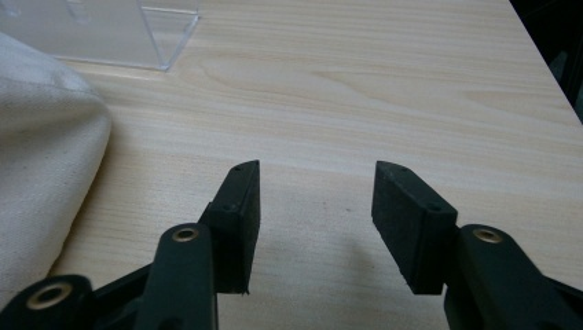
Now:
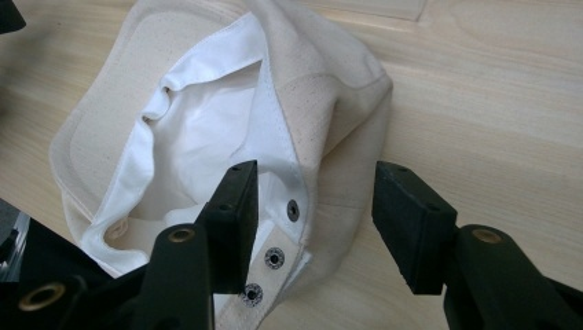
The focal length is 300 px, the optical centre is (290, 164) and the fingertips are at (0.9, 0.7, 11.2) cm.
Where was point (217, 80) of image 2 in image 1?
out of view
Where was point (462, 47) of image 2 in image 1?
[210, 91]
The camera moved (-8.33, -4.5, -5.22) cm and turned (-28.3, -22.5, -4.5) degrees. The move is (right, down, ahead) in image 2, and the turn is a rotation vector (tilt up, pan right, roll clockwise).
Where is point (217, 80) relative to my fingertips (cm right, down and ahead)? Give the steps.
Match in image 1: out of view, so can't triangulate
Depth: about 21.8 cm
Right of the camera = (x - centre x) * depth / focal length = (217 - 290) * 21.8 / 300 = -5.3 cm
Down from the camera = (y - centre y) * depth / focal length = (80 - 164) * 21.8 / 300 = -6.1 cm
Offset = (right, down, depth) - fingertips = (-5.3, -6.1, 21.8) - (0.9, 0.7, 11.2) = (-6.2, -6.8, 10.6) cm
Between the fingers? no
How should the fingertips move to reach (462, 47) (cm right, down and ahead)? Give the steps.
Match in image 1: (210, 91)
Lens distortion: small
Without the rotation = (210, 91) rotated by (28.3, 22.5, 4.5) degrees = (341, -106)
Shift in y = -106 - 47 = -153 px
Pixels from centre = -106 - 164 = -270 px
Depth = (focal length * move down - pixels from centre * move ahead) / shift = (300 * (-4.5) - (-270) * (-5.22)) / (-153) = (-1350 - 1409.4) / (-153) = -2759.4 / (-153) = 18.0 cm
Right of the camera = (x - centre x) * depth / focal length = (462 - 290) * 18.0 / 300 = 10.3 cm
Down from the camera = (y - centre y) * depth / focal length = (47 - 164) * 18.0 / 300 = -7.0 cm
Offset = (right, down, depth) - fingertips = (10.3, -7.0, 18.0) - (0.9, 0.7, 11.2) = (9.4, -7.7, 6.8) cm
Between the fingers? no
